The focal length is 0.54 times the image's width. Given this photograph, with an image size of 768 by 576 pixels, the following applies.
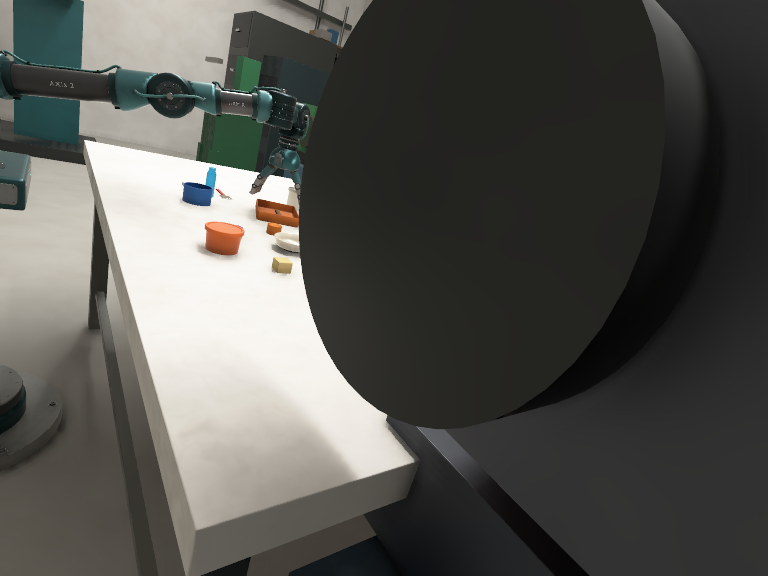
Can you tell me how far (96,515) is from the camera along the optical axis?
1.15 m

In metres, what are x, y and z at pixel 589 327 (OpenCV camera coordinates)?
(0.105, 0.020, 0.217)

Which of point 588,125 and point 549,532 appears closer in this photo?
point 588,125

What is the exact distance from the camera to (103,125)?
6360 mm

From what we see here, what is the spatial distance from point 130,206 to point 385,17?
976 mm

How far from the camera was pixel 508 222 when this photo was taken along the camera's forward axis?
0.843 ft

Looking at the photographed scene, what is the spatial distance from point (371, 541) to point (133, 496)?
0.74 metres

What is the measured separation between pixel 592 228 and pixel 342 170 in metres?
0.25

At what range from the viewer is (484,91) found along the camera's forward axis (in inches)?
10.75

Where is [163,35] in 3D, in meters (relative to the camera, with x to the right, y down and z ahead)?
(-3.255, -3.728, 6.307)

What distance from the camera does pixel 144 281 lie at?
72.9 cm

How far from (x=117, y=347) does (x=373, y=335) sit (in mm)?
1883

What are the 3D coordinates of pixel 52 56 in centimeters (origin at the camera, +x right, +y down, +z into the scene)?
(-341.8, -238.7, 440.5)

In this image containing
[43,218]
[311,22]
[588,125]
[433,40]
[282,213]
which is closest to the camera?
[588,125]

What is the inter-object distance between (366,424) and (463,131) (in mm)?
380

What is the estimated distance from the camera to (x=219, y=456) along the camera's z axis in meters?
0.43

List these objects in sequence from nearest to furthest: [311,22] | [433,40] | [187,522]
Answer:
[433,40] < [187,522] < [311,22]

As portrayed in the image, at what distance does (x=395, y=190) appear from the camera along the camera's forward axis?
34.2 centimetres

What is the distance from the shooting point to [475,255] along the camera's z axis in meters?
0.28

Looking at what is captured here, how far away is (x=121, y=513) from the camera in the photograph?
117.4 centimetres

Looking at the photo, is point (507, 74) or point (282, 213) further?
point (282, 213)

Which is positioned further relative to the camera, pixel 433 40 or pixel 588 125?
pixel 433 40

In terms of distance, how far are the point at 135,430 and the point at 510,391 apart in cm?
157.0
